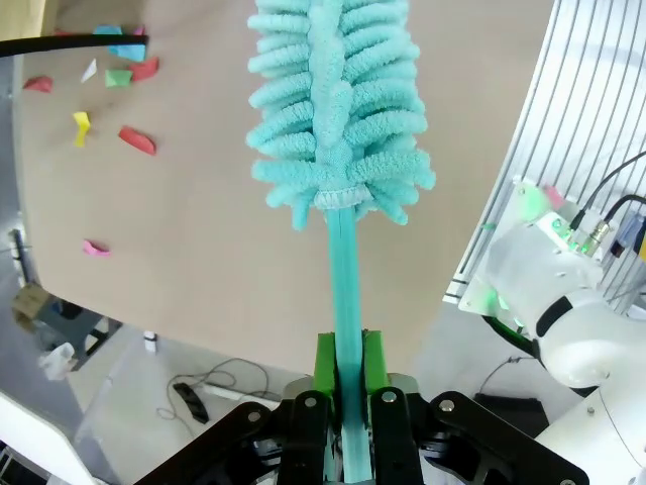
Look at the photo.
The handle @ [347, 294] has a depth from the camera of twelve centimetres.
In this image, the depth of point [67, 325] is roughly one hundred thirty centimetres.
Measured from the camera, point [277, 247] is forty-one centimetres away.
